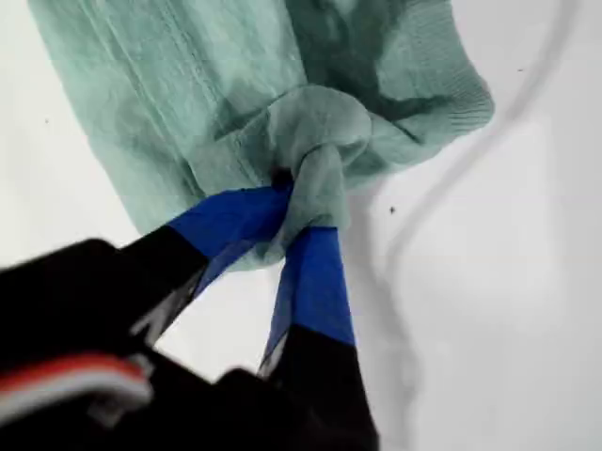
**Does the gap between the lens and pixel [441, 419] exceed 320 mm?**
No

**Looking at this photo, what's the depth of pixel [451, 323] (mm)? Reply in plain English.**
Pixel [451, 323] lies at roughly 219 mm from the camera.

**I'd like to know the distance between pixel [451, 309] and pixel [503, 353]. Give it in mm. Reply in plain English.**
The distance separating pixel [451, 309] and pixel [503, 353] is roughly 33 mm.

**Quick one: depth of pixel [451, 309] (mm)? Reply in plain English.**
Measured from the camera, pixel [451, 309] is 214 mm away.

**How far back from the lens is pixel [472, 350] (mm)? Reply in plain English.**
In camera coordinates, pixel [472, 350] has a depth of 221 mm.

